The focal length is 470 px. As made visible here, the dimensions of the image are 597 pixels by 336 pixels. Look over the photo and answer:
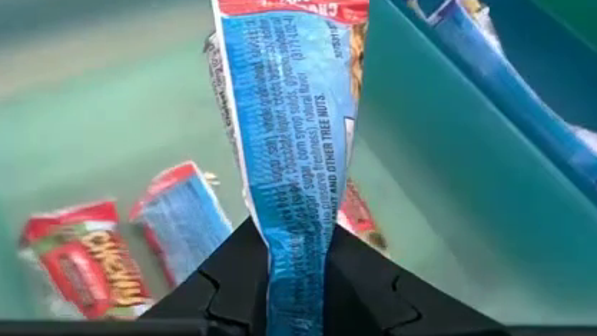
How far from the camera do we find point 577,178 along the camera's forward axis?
17.5 centimetres

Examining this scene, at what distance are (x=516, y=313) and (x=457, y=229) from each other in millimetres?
42

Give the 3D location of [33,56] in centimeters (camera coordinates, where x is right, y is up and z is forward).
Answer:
(-13.4, 5.6, 21.9)

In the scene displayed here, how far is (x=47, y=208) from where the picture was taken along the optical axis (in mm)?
192

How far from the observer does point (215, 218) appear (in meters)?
0.185

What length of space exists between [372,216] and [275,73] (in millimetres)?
147

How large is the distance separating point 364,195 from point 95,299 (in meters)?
0.130

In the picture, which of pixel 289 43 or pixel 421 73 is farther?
pixel 421 73

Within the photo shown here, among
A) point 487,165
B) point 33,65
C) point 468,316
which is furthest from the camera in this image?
point 33,65

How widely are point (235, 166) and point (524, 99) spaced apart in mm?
148

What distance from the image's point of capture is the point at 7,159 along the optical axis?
19.9 cm

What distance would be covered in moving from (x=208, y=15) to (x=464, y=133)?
0.160 m

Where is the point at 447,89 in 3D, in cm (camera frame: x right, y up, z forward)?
(6.1, 3.3, 19.8)

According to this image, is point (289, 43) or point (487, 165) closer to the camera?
point (289, 43)

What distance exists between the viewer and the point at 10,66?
0.700 ft

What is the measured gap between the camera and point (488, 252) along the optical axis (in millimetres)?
216

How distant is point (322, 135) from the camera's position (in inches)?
3.50

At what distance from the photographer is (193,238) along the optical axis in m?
0.181

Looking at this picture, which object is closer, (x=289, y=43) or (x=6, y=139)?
(x=289, y=43)

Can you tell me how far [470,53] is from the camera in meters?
0.261

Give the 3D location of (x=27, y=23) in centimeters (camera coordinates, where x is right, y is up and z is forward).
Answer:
(-12.9, 6.9, 20.6)

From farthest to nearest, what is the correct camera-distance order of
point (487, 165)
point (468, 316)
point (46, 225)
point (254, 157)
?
point (487, 165), point (46, 225), point (254, 157), point (468, 316)

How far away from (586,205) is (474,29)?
0.425 feet
